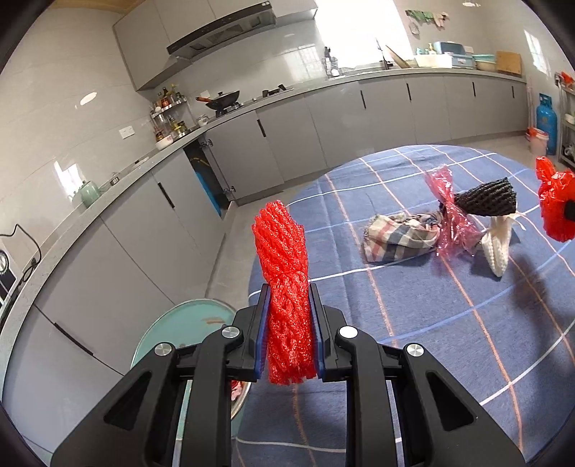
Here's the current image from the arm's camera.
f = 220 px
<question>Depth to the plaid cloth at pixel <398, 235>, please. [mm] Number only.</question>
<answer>230</answer>
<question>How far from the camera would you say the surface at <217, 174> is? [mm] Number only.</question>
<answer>1770</answer>
